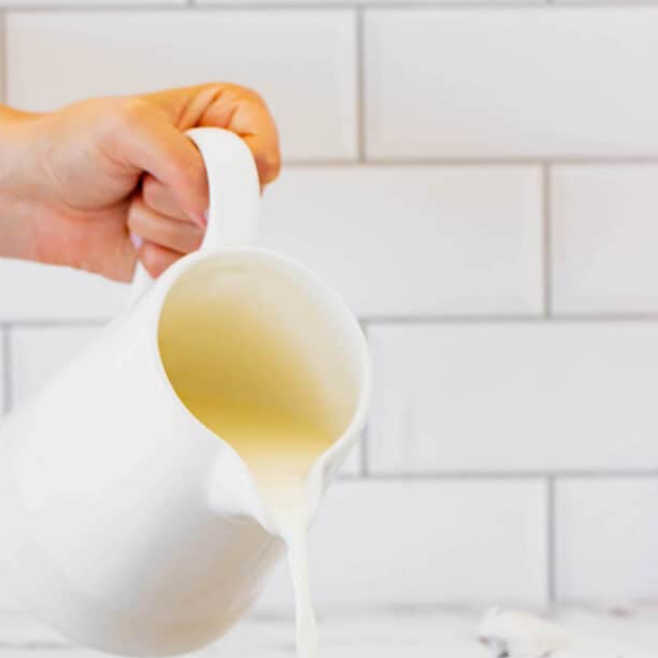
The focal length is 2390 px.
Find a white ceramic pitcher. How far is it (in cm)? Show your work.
Location: (150, 463)
Opposite edges: (66, 634), (251, 157)
Apparent size = √((251 - 66)² + (634 - 157)²) = 512 px
Real size ≈ 17.5 cm
Depth = focal length × real size / apparent size = 2390 × 17.5 / 512 = 81.7 cm
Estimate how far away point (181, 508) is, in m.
0.79
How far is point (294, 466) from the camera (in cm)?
82.1
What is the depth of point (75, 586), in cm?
83.3
